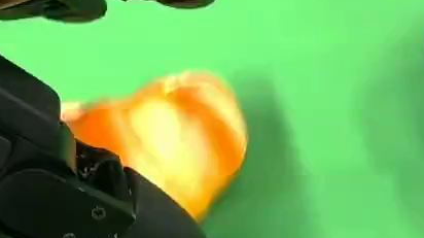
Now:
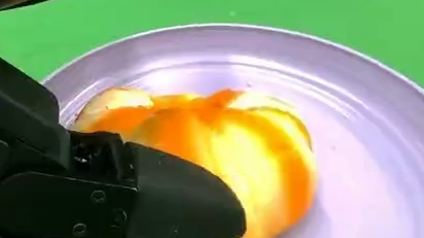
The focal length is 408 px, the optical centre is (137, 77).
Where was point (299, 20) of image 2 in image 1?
out of view
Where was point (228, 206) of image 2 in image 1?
on the gripper
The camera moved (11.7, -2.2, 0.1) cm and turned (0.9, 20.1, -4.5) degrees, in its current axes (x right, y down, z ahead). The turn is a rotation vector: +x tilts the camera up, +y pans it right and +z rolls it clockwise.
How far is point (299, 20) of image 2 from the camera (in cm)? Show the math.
In image 1: out of view, so can't triangulate
Depth by eye ≈ 30.9 cm
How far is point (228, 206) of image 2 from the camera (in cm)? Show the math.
In image 1: it moves with the camera, so can't triangulate
Depth by eye ≈ 10.8 cm
